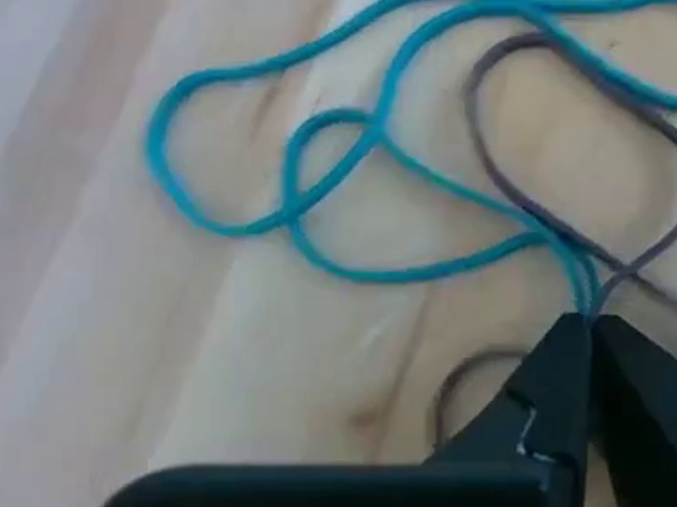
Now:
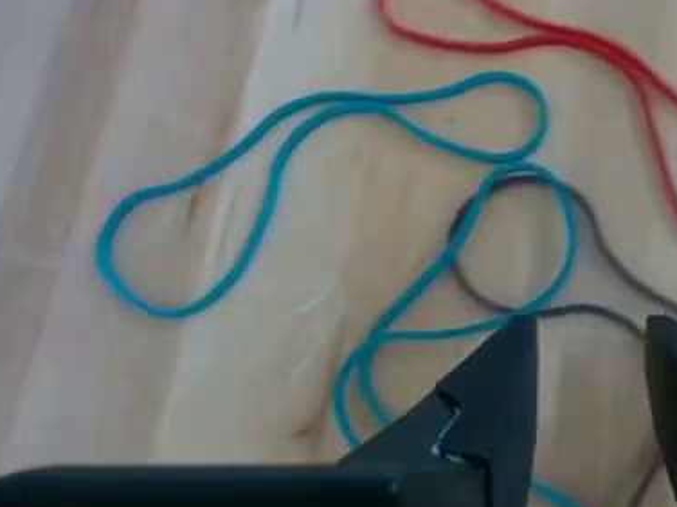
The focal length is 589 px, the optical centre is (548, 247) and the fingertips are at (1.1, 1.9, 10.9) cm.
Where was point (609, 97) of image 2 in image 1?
out of view
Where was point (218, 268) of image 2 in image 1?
[290, 184]
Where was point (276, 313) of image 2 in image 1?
[353, 256]
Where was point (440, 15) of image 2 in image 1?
out of view
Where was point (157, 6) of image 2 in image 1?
out of view
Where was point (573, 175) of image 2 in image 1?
out of view
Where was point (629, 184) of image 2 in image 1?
out of view
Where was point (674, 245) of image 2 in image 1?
out of view
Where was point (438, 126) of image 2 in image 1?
[595, 49]
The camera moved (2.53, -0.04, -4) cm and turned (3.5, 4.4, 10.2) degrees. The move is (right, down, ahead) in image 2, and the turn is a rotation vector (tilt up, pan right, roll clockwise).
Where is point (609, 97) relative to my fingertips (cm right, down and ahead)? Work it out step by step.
In image 1: out of view, so can't triangulate
Depth by eye ≈ 16.6 cm
Right of the camera = (x - centre x) * depth / focal length = (609 - 548) * 16.6 / 589 = 1.7 cm
Down from the camera = (y - centre y) * depth / focal length = (97 - 247) * 16.6 / 589 = -4.2 cm
Offset = (right, down, depth) - fingertips = (1.7, -4.2, 16.6) - (1.1, 1.9, 10.9) = (0.6, -6.1, 5.7) cm
Between the fingers? no
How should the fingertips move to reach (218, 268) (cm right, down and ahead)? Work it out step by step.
In image 1: (290, 184)
Lens distortion: small, but the parallax is too slight for a reliable depth
Depth by eye ≈ 16.4 cm
Right of the camera = (x - centre x) * depth / focal length = (218 - 548) * 16.4 / 589 = -9.2 cm
Down from the camera = (y - centre y) * depth / focal length = (268 - 247) * 16.4 / 589 = 0.6 cm
Offset = (right, down, depth) - fingertips = (-9.2, 0.6, 16.4) - (1.1, 1.9, 10.9) = (-10.3, -1.3, 5.5) cm
Between the fingers? no
